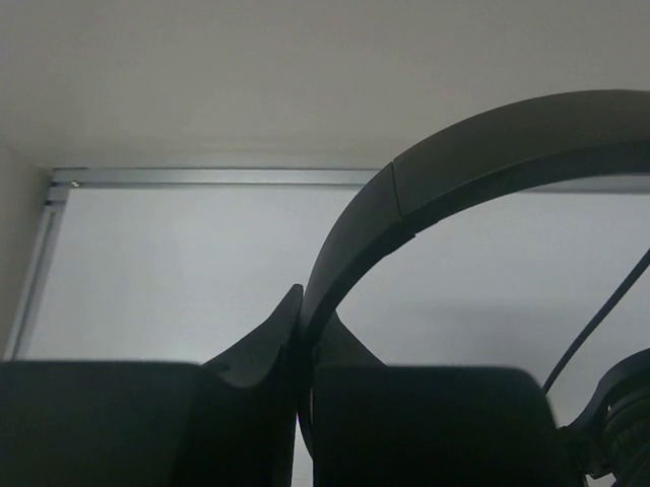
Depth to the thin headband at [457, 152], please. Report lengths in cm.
In this image, the depth of the thin headband at [457, 152] is roughly 7.2 cm.
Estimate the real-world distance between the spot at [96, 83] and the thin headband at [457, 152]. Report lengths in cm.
Measured in 3D, the distance from the spot at [96, 83] to the thin headband at [457, 152] is 44.1 cm.
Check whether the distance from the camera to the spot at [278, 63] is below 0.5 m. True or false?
True.
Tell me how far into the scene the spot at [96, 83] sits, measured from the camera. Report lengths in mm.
The range from the camera to the spot at [96, 83] is 400 mm.
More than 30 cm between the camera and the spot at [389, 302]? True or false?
True.
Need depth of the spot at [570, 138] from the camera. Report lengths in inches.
From the lens, the spot at [570, 138] is about 2.4 in away.
